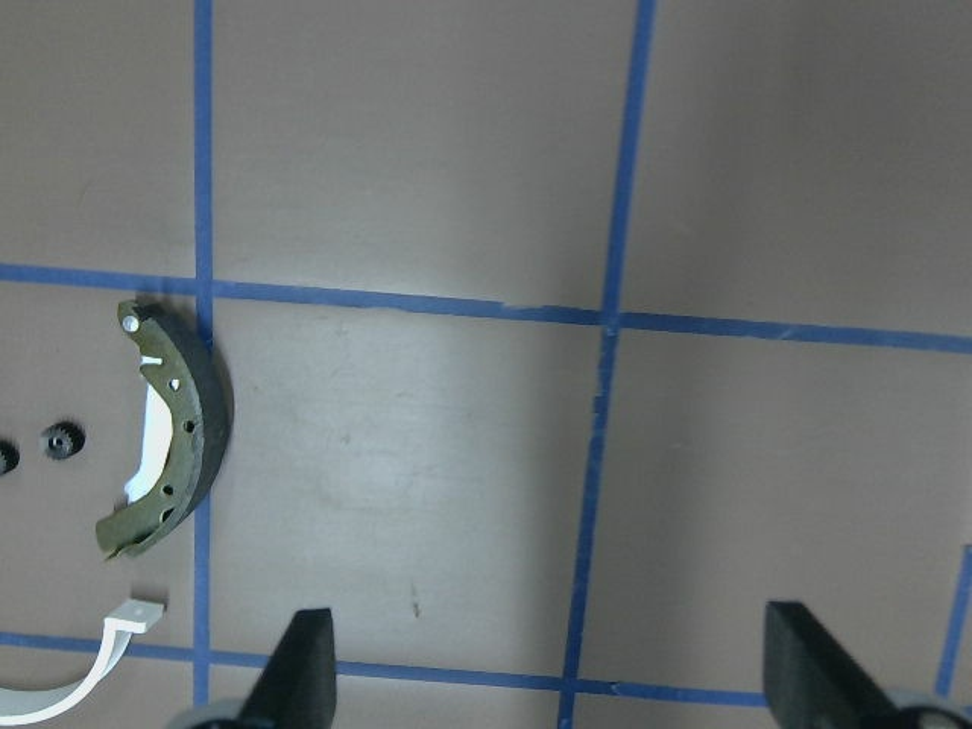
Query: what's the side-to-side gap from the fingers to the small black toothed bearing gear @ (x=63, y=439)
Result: left: 27.3 cm
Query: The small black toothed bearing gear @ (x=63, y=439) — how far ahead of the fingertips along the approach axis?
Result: 26.3 cm
